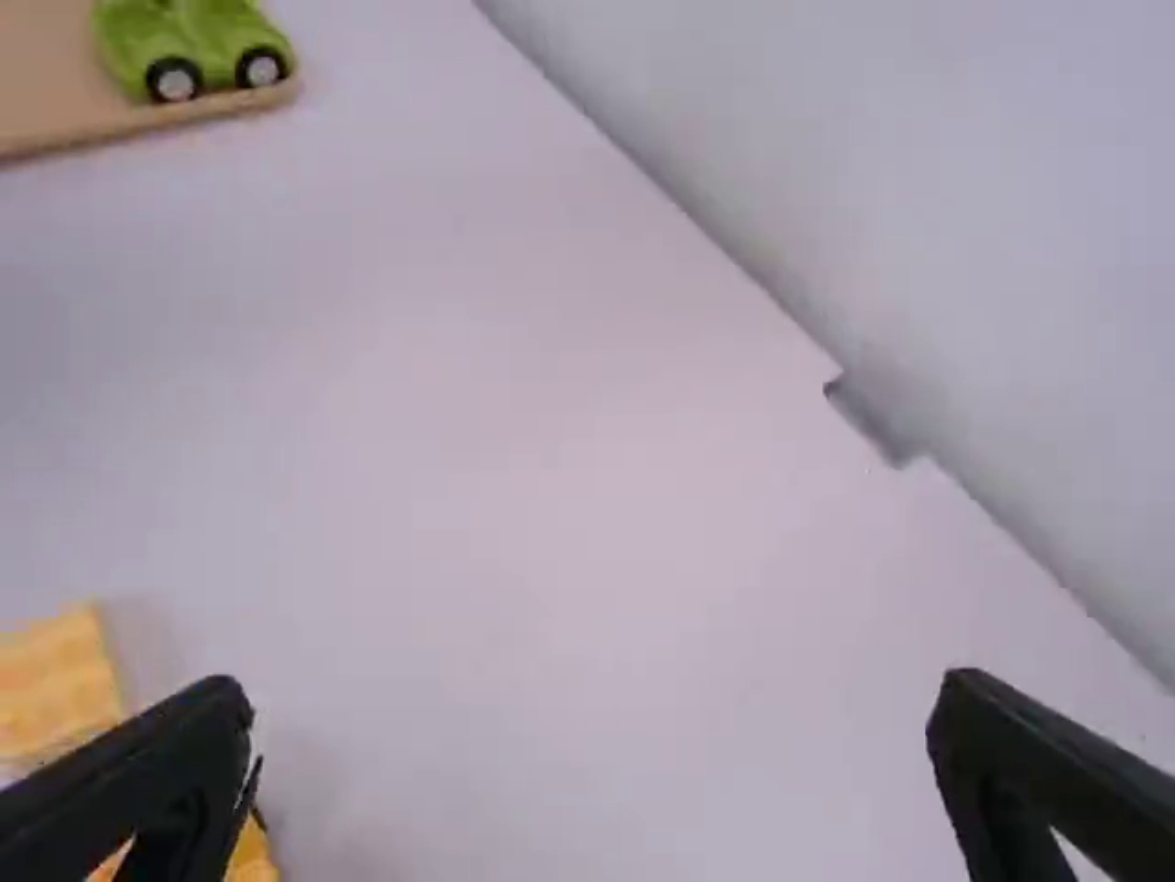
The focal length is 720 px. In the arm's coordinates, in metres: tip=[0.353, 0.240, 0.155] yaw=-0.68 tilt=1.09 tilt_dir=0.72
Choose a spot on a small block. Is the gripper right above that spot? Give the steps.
Small block: pixel (55, 682)
Where the gripper would land: (433, 860)
Error right in the image ~ -0.128 m
Error up in the image ~ 0.045 m
Image right, in the arm's axes = (cos(yaw), sin(yaw)) = (cos(-0.68), sin(-0.68)) = (0.778, -0.629)
Image up, in the arm's axes = (-sin(yaw), cos(yaw)) = (0.629, 0.778)
Move = error right * image right + error up * image up = -0.128 * (0.778, -0.629) + 0.045 * (0.629, 0.778) = (-0.071, 0.116) m
Target = tip + move = (0.353, 0.240) + (-0.071, 0.116) = (0.282, 0.356) m
Length of the move = sqrt((-0.071)**2 + 0.116**2) = 0.136 m
Lined up (within 0.02 m)? 0.136 >= 0.02, so no
